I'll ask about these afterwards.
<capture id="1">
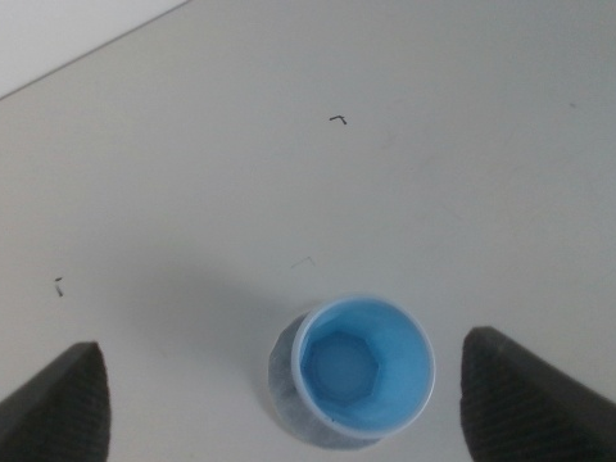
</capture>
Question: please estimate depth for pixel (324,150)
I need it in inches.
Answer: 16.1 in

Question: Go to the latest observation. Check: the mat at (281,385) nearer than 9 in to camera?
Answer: no

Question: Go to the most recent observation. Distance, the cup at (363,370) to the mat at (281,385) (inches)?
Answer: 2.0 in

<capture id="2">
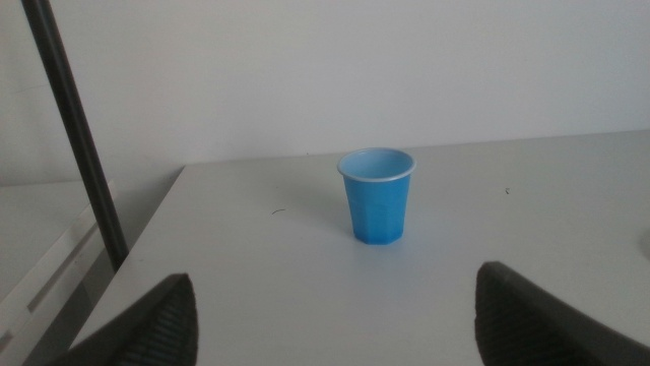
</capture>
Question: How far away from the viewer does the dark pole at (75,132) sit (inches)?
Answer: 15.6 in

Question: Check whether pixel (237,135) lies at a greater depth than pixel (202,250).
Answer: yes

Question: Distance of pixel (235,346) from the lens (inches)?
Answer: 13.2 in

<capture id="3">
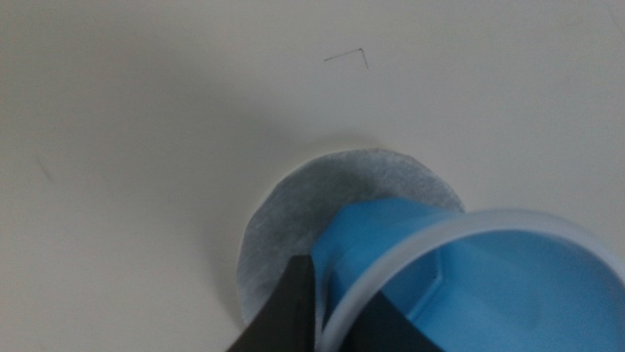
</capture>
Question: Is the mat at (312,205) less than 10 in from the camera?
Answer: yes

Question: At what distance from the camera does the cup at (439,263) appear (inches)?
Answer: 6.3 in

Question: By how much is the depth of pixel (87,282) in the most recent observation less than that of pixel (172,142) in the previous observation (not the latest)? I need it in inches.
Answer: 19.5 in

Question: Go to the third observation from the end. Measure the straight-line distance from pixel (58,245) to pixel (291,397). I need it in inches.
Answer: 7.1 in

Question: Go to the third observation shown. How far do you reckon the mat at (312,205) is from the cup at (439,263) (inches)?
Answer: 2.1 in

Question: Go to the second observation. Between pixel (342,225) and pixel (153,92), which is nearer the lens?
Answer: pixel (342,225)

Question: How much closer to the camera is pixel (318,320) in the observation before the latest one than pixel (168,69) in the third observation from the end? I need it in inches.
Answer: 2.6 in

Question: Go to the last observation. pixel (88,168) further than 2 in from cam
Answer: yes

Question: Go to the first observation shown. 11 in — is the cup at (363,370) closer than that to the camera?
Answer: no

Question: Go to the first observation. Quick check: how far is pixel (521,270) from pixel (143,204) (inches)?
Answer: 10.1 in

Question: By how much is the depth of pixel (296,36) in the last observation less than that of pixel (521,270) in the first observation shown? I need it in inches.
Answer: 9.6 in

